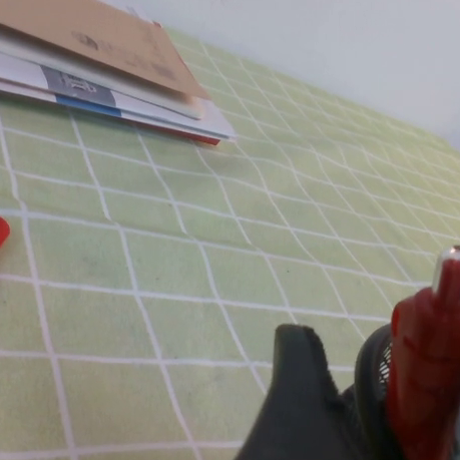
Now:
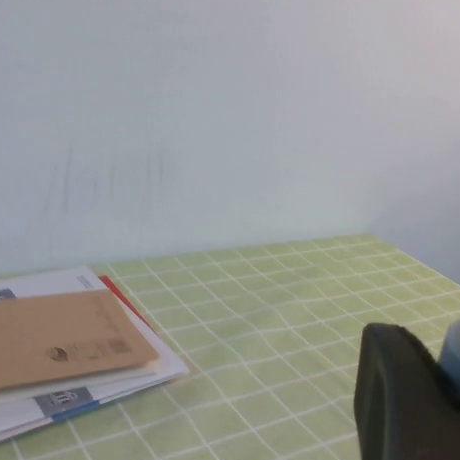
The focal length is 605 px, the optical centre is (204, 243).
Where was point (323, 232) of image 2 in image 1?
[397, 112]
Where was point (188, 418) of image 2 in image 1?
[219, 185]
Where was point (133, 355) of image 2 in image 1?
[178, 85]
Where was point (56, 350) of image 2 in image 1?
[85, 37]
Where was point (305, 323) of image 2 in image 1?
[365, 172]
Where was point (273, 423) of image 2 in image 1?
[314, 234]
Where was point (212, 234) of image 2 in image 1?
[285, 52]
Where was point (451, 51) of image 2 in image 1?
out of view
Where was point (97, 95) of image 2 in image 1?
out of view
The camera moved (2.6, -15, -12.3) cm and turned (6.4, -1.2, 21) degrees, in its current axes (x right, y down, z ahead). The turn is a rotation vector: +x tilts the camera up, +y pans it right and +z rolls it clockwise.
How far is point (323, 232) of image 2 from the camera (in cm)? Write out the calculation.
Match in image 1: (397, 112)
Lens distortion: small
Corrected for the turn = (397, 112) rotated by (-6.4, 1.2, -21) degrees = (359, 118)
Shift in y = 118 - 232 = -114 px
Pixels from centre = 118 - 243 = -125 px
Depth = (focal length × move down - pixels from centre × move ahead) / shift = (605 × (-15) - (-125) × (-12.3)) / (-114) = (-9075 - 1537.5) / (-114) = -10612.5 / (-114) = 93.1 cm
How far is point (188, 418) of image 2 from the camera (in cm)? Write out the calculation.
Match in image 1: (219, 185)
Lens distortion: small
Corrected for the turn = (219, 185) rotated by (-6.4, 1.2, -21) degrees = (222, 247)
Shift in y = 247 - 418 = -171 px
Pixels from centre = 247 - 243 = 4 px
Depth = (focal length × move down - pixels from centre × move ahead) / shift = (605 × (-15) - 4 × (-12.3)) / (-171) = (-9075 - (-49.2)) / (-171) = -9025.8 / (-171) = 52.8 cm
